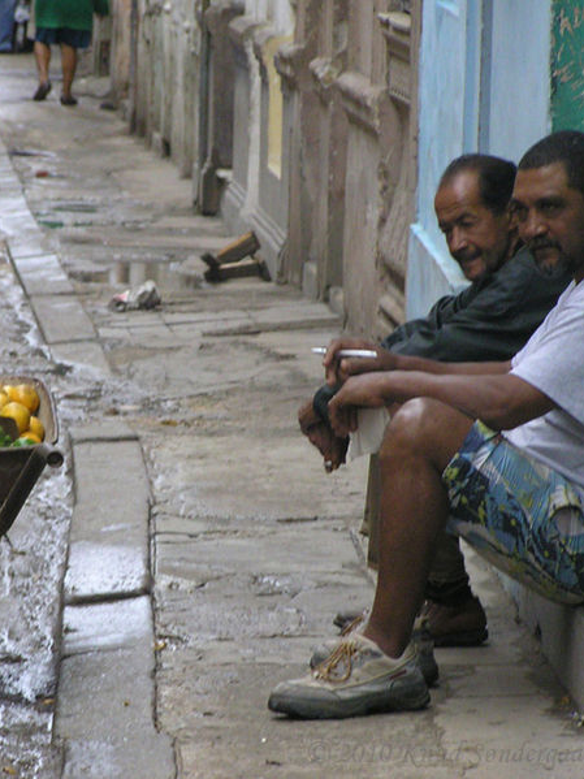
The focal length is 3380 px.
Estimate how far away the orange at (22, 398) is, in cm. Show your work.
Edge pixels: (6, 386), (39, 405)
Real size: about 10.8 cm
Size in pixels = sqrt((39 - 6)^2 + (405 - 386)^2) = 38 px
Distance from the camera = focal length * real size / size in pixels = 3380 * 10.8 / 38 = 960.6 cm
